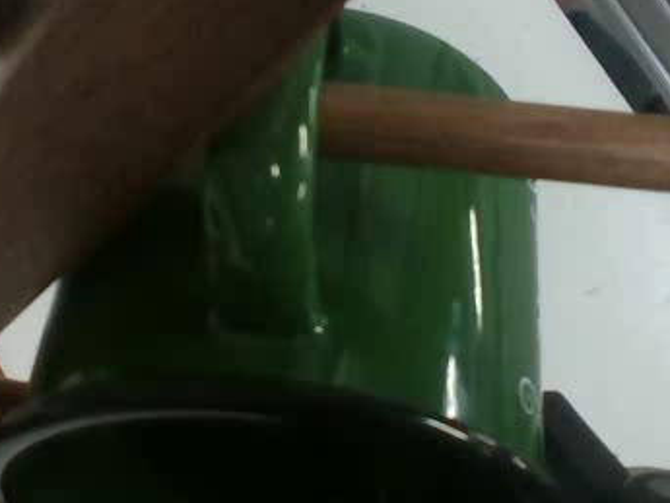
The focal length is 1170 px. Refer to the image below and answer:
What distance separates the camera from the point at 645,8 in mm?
786

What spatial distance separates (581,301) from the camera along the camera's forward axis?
556 mm

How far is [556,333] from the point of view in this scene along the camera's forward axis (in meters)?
0.541

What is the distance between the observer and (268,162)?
13.1 centimetres

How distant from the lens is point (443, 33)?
57.2 centimetres

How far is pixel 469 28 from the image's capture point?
0.583 meters
